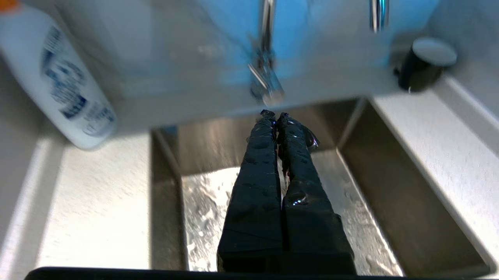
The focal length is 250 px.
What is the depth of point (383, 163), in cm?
56.7
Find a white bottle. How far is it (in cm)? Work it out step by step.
Pixel: (59, 77)
Opposite edges: (27, 93), (80, 58)
Apparent size = √((80 − 27)² + (93 − 58)²) = 64 px
Physical size ≈ 9.2 cm
Distance = focal length × physical size / apparent size = 250 × 9.2 / 64 = 35.9 cm
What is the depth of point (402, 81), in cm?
58.0
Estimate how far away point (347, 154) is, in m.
0.70
